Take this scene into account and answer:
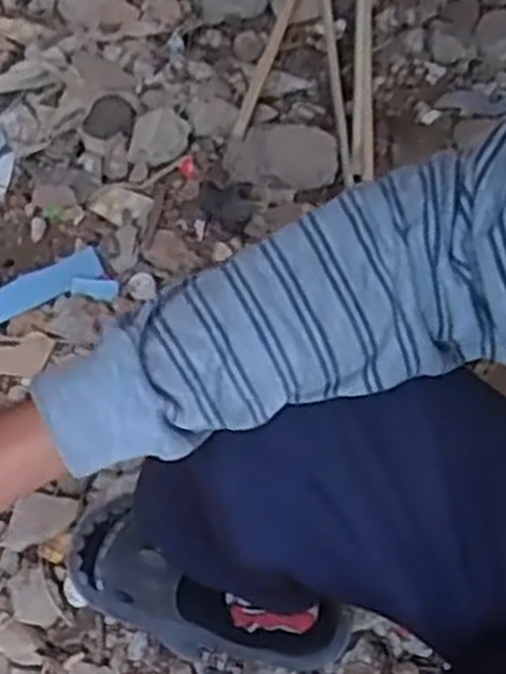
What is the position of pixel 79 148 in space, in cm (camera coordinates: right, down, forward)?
(-22.6, -24.2, 125.0)

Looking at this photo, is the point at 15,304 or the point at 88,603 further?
the point at 15,304

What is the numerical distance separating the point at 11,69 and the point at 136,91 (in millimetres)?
166

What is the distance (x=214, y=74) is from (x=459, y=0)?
35.8 cm

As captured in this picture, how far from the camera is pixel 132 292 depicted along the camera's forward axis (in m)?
1.156

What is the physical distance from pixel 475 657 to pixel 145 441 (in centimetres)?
23.7

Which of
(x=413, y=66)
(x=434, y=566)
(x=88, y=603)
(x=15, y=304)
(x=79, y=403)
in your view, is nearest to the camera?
(x=79, y=403)

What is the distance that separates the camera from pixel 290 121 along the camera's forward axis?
1.272 m

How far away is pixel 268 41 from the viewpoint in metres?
1.333

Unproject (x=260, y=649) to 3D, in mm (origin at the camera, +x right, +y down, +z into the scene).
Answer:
(8, 319, 924)

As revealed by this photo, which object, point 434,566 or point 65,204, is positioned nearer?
point 434,566

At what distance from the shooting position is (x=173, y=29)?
4.353ft

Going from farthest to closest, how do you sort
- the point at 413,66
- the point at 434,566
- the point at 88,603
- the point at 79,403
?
the point at 413,66, the point at 88,603, the point at 434,566, the point at 79,403

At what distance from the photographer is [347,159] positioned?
1.232m

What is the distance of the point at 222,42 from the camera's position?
1338 millimetres

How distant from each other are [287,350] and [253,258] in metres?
0.045

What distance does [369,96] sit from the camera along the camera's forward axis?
1316 millimetres

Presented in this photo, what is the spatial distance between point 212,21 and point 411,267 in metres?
1.002

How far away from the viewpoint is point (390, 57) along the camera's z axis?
4.392 feet

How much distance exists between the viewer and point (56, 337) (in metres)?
1.134

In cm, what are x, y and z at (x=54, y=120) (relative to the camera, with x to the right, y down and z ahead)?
(-26.0, -27.9, 126.0)

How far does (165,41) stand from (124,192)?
0.802 feet

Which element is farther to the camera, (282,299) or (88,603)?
(88,603)
